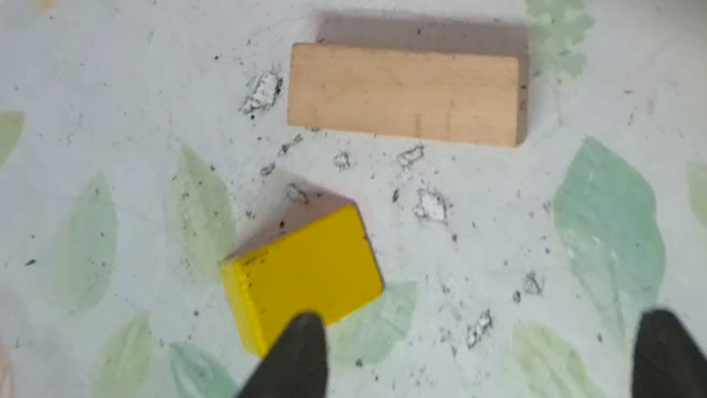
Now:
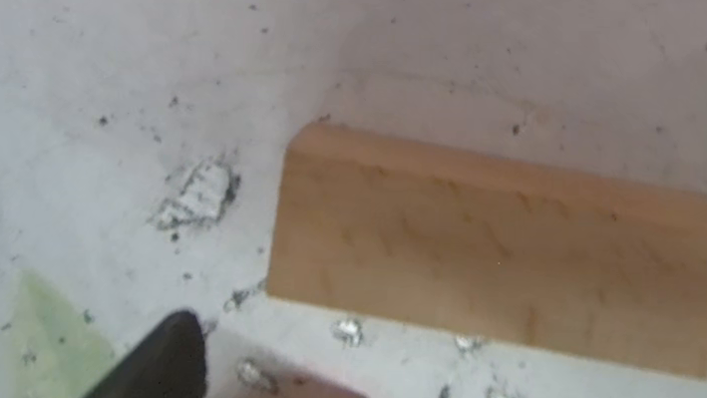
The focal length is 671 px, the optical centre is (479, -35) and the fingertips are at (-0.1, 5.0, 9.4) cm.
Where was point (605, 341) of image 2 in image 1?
[457, 130]
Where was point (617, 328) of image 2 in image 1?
[463, 121]
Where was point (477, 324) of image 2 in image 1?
[391, 128]
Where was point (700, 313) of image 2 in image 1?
[506, 107]
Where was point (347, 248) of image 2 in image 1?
[323, 93]
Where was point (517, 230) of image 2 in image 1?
[405, 70]
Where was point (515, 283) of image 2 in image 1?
[406, 101]
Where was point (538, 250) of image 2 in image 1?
[416, 81]
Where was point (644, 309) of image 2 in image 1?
[476, 108]
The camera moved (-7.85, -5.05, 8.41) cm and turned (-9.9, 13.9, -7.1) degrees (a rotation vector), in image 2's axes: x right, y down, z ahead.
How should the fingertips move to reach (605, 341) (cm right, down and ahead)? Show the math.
In image 1: (457, 130)
Lens distortion: small
Corrected for the turn = (457, 130) rotated by (9.9, -13.9, 7.1) degrees = (279, 1)
Parallax in y = 1 − 341 = -340 px
Pixels from centre = 1 − (-35) = 36 px
Depth = (focal length × move down − pixels from centre × move ahead) ÷ parallax = (671 × (-5.05) − 36 × 8.41) ÷ (-340) = (-3388.55 − 302.76) ÷ (-340) = -3691.31 ÷ (-340) = 10.9 cm
Right of the camera ≈ 2.0 cm
Down from the camera ≈ 5.7 cm
From the fingertips = (right, down, depth) − fingertips = (2.0, 5.7, 10.9) − (-0.1, 5.0, 9.4) = (2.1, 0.7, 1.5) cm
Between the fingers? maybe
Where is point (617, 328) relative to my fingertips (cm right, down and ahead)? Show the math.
In image 1: (463, 121)
Lens distortion: small
Corrected for the turn = (463, 121) rotated by (9.9, -13.9, 7.1) degrees = (286, -8)
Parallax in y = -8 − 328 = -336 px
Pixels from centre = -8 − (-35) = 27 px
Depth = (focal length × move down − pixels from centre × move ahead) ÷ parallax = (671 × (-5.05) − 27 × 8.41) ÷ (-336) = (-3388.55 − 227.07) ÷ (-336) = -3615.62 ÷ (-336) = 10.8 cm
Right of the camera ≈ 2.2 cm
Down from the camera ≈ 5.4 cm
From the fingertips = (right, down, depth) − fingertips = (2.2, 5.4, 10.8) − (-0.1, 5.0, 9.4) = (2.3, 0.4, 1.4) cm
Between the fingers? maybe
